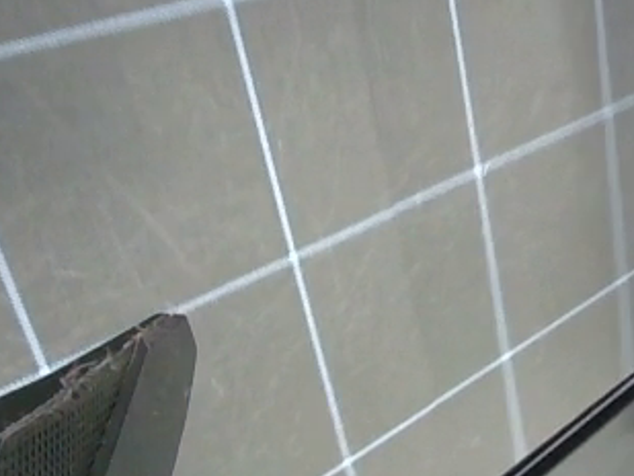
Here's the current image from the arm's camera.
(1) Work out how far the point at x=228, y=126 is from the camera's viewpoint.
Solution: Approximately 12.5 in.
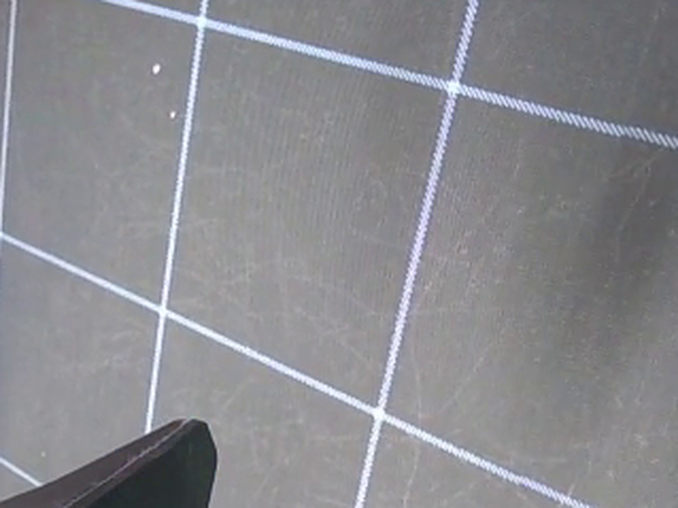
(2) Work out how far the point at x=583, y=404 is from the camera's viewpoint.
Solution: Approximately 9.2 in.
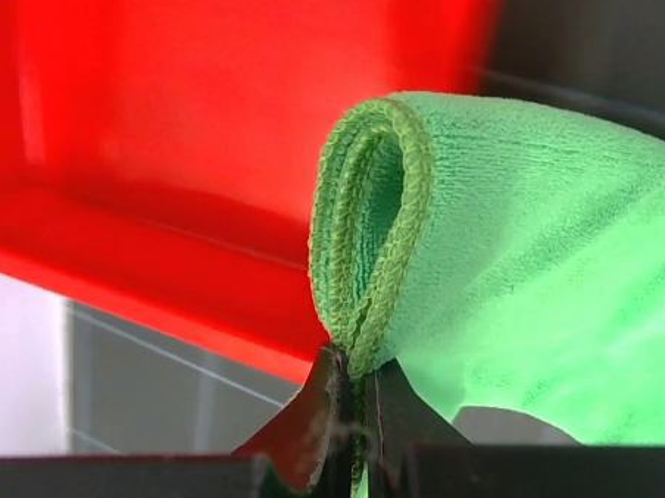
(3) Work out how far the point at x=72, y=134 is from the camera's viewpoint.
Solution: Approximately 14.3 in.
